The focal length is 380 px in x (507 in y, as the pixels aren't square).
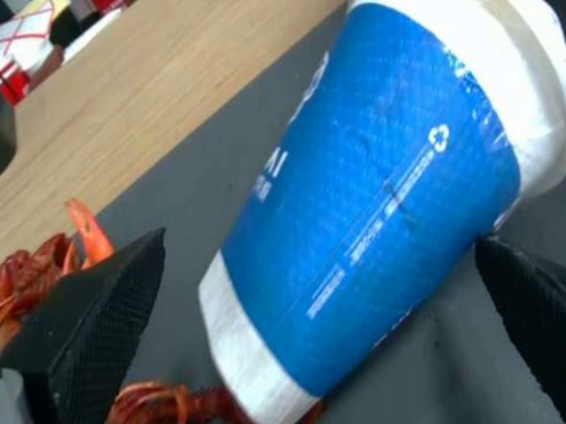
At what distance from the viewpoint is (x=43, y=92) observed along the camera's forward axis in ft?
1.38

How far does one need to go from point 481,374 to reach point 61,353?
0.13 meters

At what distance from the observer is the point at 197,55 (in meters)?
0.32

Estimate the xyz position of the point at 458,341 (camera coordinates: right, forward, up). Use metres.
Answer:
(0.067, 0.141, -0.037)

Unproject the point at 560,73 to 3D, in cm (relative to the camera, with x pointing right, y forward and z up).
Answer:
(7.7, 10.4, 2.9)

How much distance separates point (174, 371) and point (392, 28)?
150mm

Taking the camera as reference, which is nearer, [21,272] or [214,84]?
[21,272]

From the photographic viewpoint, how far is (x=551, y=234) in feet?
0.48

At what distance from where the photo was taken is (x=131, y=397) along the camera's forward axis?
157 millimetres

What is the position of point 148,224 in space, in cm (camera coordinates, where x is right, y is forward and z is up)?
(-8.6, 24.3, -0.6)

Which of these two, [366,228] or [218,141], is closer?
[366,228]

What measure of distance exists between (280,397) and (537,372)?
7.0 cm

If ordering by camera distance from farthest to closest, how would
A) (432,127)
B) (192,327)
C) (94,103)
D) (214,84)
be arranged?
1. (94,103)
2. (214,84)
3. (192,327)
4. (432,127)

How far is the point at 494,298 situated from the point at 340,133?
59 mm

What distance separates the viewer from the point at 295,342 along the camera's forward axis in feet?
0.37

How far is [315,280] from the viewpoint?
0.11 m

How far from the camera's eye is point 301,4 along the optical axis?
0.968 feet

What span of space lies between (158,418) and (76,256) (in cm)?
12.3

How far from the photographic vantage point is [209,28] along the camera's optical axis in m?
0.34

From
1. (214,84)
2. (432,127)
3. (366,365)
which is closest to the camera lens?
(432,127)

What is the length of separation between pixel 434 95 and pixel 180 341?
0.15 meters

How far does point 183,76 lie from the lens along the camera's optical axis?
316 millimetres

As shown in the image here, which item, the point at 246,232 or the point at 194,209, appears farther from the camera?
the point at 194,209
